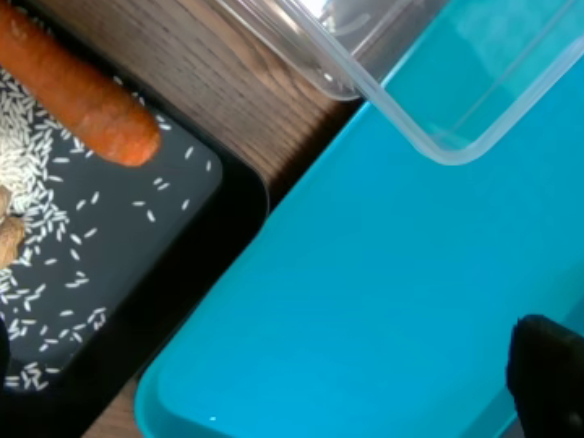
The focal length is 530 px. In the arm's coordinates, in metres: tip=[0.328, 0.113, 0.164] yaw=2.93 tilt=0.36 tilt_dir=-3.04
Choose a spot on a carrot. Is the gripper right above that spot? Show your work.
Carrot: at (83, 98)
Spot straight below the gripper: (142, 118)
Error right in the picture ≈ -0.023 m
Error up in the picture ≈ 0.010 m
Picture right, in the arm's axes = (cos(yaw), sin(yaw)) = (cos(2.93), sin(2.93)) = (-0.978, 0.210)
Picture up, in the arm's axes = (-sin(yaw), cos(yaw)) = (-0.210, -0.978)
Move = error right * picture right + error up * picture up = -0.023 * (-0.978, 0.210) + 0.010 * (-0.210, -0.978) = (0.020, -0.015) m
Goal = tip + move = (0.328, 0.113) + (0.020, -0.015) = (0.348, 0.098) m
Distance to move = sqrt(0.020^2 + (-0.015)^2) = 0.025 m
Lined up (within 0.02 m)? 0.025 >= 0.02, so no
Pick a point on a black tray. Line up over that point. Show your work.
Black tray: at (158, 284)
Spot straight below the gripper: (142, 118)
Error right in the picture ≈ 0.005 m
Error up in the picture ≈ -0.098 m
Picture right, in the arm's axes = (cos(yaw), sin(yaw)) = (cos(2.93), sin(2.93)) = (-0.978, 0.210)
Picture up, in the arm's axes = (-sin(yaw), cos(yaw)) = (-0.210, -0.978)
Move = error right * picture right + error up * picture up = 0.005 * (-0.978, 0.210) + (-0.098) * (-0.210, -0.978) = (0.016, 0.097) m
Goal = tip + move = (0.328, 0.113) + (0.016, 0.097) = (0.344, 0.210) m
Distance to move = sqrt(0.016^2 + 0.097^2) = 0.098 m
Lined up before moving (within 0.02 m)? 0.098 >= 0.02, so no
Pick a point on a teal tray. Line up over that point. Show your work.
Teal tray: at (343, 341)
Spot straight below the gripper: (142, 118)
Error right in the picture ≈ 0.120 m
Error up in the picture ≈ -0.170 m
Picture right, in the arm's axes = (cos(yaw), sin(yaw)) = (cos(2.93), sin(2.93)) = (-0.978, 0.210)
Picture up, in the arm's axes = (-sin(yaw), cos(yaw)) = (-0.210, -0.978)
Move = error right * picture right + error up * picture up = 0.120 * (-0.978, 0.210) + (-0.170) * (-0.210, -0.978) = (-0.082, 0.191) m
Goal = tip + move = (0.328, 0.113) + (-0.082, 0.191) = (0.246, 0.304) m
Distance to move = sqrt((-0.082)^2 + 0.191^2) = 0.208 m
Lined up before moving (within 0.02 m)? 0.208 >= 0.02, so no
